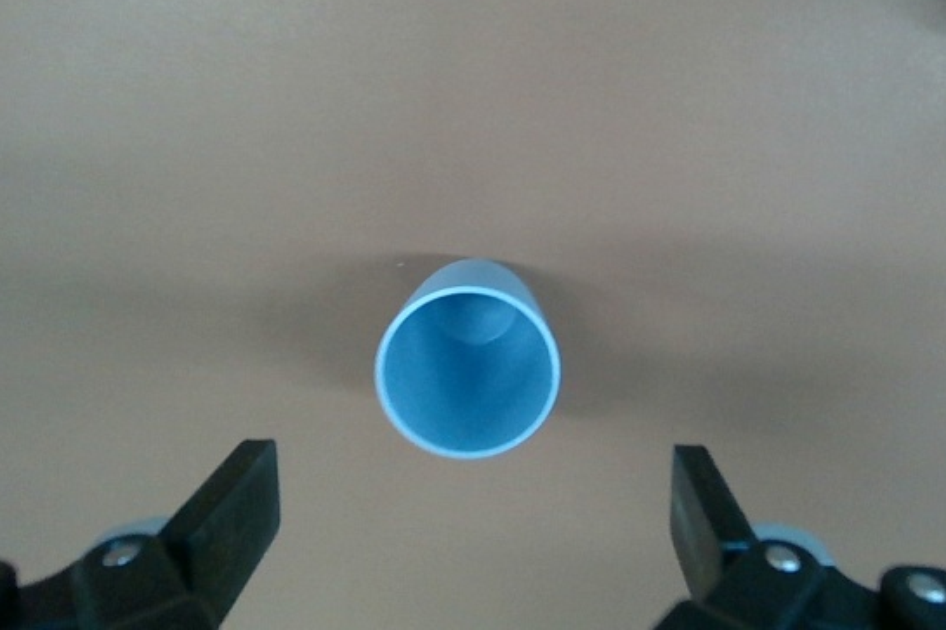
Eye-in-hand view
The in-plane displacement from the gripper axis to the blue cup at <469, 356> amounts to 1.9 cm to the left and 4.6 cm down.
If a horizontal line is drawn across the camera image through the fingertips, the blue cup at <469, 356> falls above it.
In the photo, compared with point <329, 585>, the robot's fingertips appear higher.
